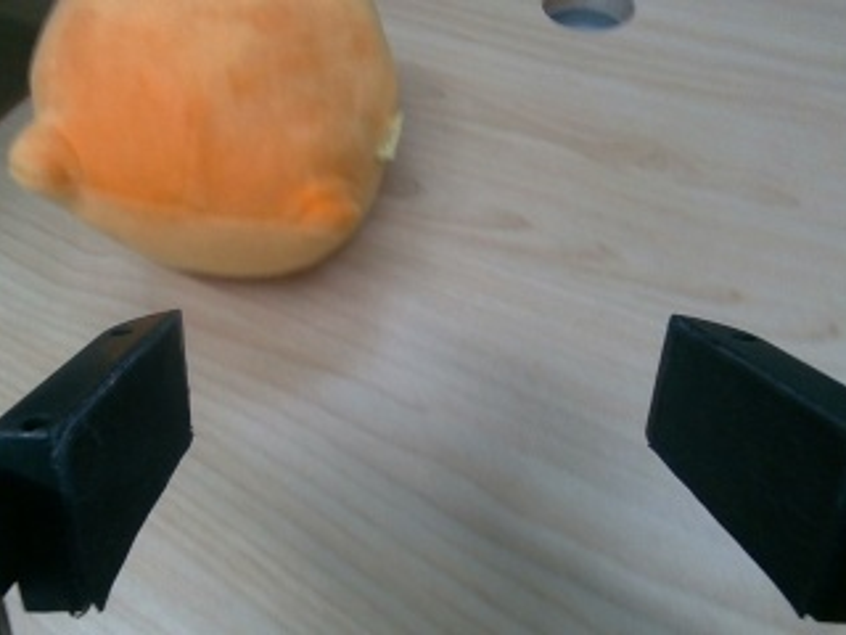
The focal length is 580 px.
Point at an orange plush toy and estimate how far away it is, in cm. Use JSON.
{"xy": [207, 138], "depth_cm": 17.1}
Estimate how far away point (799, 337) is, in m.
0.21
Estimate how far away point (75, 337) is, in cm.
23.2
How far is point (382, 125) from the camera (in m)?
0.21
